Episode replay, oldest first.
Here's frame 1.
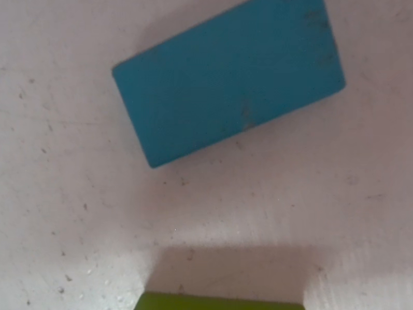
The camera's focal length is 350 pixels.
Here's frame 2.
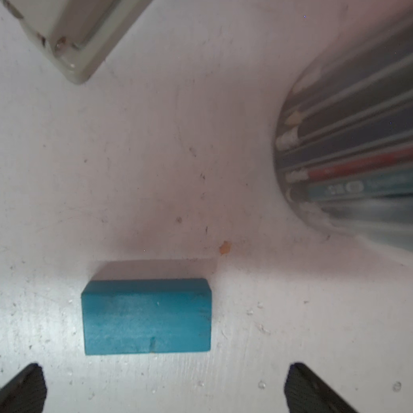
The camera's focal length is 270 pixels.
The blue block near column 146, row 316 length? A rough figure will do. Approximately 6cm
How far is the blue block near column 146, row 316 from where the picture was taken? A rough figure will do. Approximately 12cm
